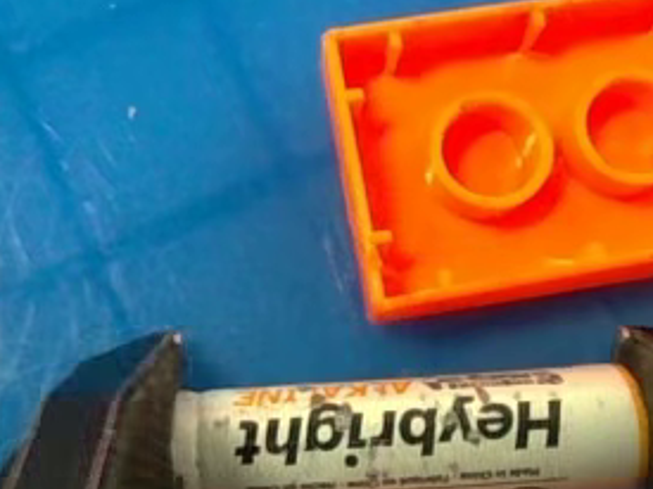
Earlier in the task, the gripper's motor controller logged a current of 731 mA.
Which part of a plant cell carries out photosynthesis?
The chloroplasts carry out photosynthesis.
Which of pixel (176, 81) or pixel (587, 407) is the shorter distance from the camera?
pixel (587, 407)
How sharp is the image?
The image is somewhat soft and grainy, though the large lettering can still be read.
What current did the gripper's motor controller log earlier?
It logged a current of 731 mA.
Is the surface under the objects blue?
Yes, it is blue.
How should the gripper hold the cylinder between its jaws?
Hold it with a firm, even grip so it doesn't roll or slip, without crushing it.
